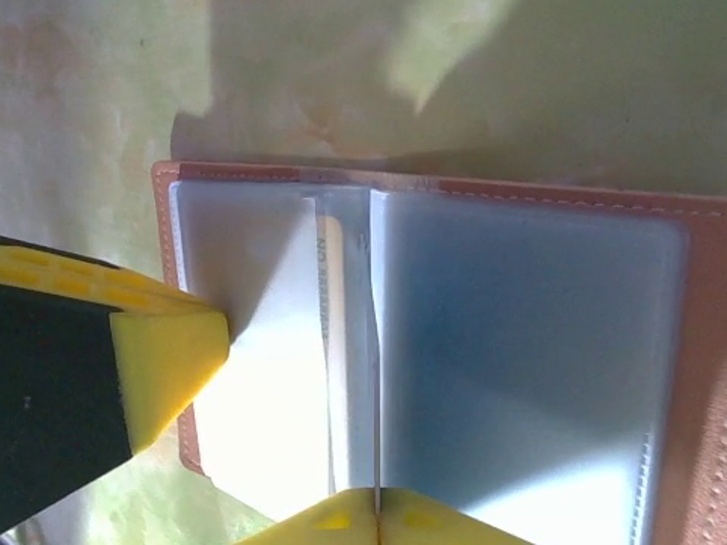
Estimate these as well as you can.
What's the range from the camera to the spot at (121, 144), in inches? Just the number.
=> 7.6
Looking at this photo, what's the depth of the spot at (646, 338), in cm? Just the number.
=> 10.0
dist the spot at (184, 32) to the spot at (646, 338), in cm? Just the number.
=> 13.9
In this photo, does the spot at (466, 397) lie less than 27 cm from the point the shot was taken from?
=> yep
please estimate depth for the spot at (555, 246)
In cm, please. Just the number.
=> 10.6
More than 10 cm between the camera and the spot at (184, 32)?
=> yep
